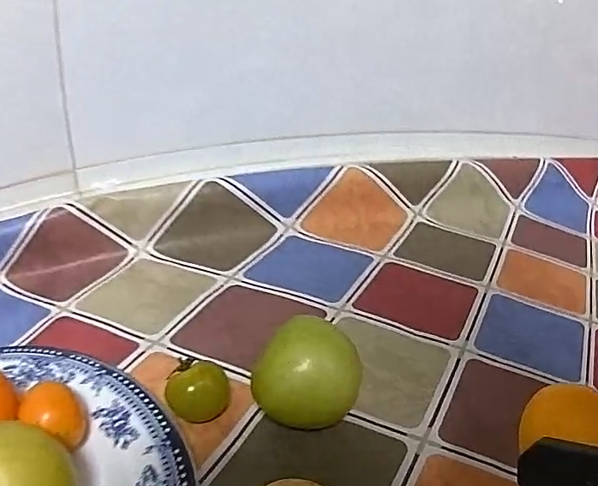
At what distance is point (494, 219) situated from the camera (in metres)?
0.451

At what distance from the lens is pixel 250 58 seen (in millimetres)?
376

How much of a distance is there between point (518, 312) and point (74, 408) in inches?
10.69

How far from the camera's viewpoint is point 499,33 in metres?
0.438

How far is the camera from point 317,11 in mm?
376

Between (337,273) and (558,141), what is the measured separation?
335 mm

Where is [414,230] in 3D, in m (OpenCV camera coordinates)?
(0.092, -0.012, 0.420)

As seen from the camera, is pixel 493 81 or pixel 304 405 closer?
pixel 304 405

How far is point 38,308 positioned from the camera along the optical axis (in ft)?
1.024

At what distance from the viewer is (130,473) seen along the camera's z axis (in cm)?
19.3

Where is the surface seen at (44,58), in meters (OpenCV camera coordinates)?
(-0.169, -0.136, 0.318)

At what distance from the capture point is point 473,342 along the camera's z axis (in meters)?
0.294

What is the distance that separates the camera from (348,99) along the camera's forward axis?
1.383 ft

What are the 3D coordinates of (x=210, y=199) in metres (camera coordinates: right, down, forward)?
(-0.063, -0.033, 0.377)

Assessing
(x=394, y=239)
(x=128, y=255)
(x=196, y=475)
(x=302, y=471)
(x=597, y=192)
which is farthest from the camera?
(x=597, y=192)

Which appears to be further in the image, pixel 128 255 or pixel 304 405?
pixel 128 255

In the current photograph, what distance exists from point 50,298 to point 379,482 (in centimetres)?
24.2

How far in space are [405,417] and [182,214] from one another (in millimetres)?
216

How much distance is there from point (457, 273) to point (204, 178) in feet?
0.631

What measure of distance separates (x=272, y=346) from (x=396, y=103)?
28.9 cm

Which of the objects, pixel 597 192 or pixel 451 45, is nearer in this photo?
pixel 451 45

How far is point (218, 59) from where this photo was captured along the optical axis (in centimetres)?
36.7

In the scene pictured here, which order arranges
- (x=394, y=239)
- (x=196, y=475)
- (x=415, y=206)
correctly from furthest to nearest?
(x=415, y=206), (x=394, y=239), (x=196, y=475)
